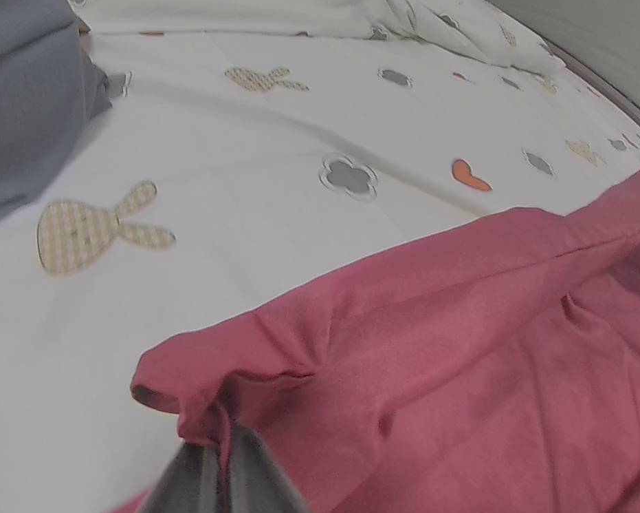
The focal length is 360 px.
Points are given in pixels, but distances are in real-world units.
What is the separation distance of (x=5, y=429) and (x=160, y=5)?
1.645 ft

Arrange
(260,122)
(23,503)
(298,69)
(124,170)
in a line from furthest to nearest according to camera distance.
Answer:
(298,69)
(260,122)
(124,170)
(23,503)

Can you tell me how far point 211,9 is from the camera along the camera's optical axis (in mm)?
401

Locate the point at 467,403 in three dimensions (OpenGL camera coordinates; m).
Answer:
(0.072, -0.069, -0.165)

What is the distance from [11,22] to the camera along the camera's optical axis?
0.124 metres

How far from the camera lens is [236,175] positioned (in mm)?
233

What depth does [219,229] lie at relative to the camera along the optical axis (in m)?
0.200

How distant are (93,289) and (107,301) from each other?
1.1cm

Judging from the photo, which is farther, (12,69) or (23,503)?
(12,69)

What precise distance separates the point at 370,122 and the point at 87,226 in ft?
0.861

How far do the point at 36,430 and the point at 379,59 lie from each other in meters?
0.526

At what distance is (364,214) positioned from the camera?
9.60 inches

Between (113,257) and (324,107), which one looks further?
(324,107)

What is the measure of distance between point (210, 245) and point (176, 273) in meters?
0.027

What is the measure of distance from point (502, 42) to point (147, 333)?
0.718m

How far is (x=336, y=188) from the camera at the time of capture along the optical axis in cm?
25.4

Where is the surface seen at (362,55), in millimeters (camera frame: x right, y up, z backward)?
(68, 267, -453)

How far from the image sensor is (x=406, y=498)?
0.129 metres

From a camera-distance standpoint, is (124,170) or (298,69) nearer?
(124,170)

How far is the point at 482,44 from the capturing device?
1.854ft

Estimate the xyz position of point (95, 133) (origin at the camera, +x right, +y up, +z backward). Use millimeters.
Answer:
(-165, 94, -225)

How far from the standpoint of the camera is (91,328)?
5.55 inches

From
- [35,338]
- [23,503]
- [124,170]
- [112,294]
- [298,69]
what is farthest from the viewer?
[298,69]
